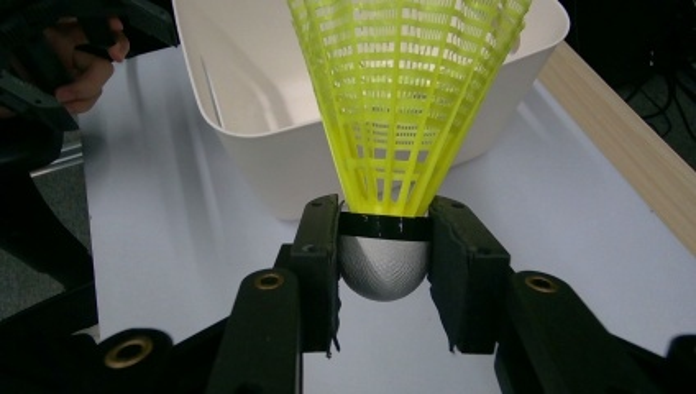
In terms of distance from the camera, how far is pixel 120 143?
380mm

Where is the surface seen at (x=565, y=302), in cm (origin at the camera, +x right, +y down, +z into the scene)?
(3.8, 1.9, 6.2)

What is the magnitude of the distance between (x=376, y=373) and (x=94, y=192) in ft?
1.050

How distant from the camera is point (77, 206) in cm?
106.6

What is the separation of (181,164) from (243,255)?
124 millimetres

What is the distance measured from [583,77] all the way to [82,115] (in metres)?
0.602

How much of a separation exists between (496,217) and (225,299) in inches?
10.18

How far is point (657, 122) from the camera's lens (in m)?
1.266

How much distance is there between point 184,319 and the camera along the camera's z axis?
0.986 ft

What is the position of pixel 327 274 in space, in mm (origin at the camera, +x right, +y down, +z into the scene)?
(-4, 16, 74)

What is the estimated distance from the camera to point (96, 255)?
32.6 cm

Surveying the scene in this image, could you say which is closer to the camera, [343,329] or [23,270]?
[343,329]

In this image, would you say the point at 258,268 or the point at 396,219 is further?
the point at 258,268

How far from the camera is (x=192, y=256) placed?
325mm

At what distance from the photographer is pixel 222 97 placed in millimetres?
311

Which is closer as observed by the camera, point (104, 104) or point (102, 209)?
point (102, 209)

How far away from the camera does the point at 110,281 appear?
0.315 metres
